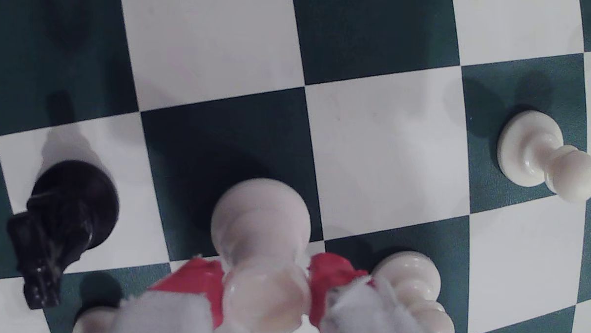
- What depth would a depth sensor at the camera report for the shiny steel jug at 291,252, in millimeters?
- I can't see the shiny steel jug here.
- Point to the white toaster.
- I can't answer that: there isn't a white toaster in the photo.
- How far is it from the spot at 477,102 over to the spot at 85,138, in millimeters?
- 93 mm.
- Locate a cream pawn with one point.
- 417,287
- Do you have the board in sight?
- Yes.
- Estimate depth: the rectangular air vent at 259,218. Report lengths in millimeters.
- I'd need a view that shows the rectangular air vent, and this one doesn't.
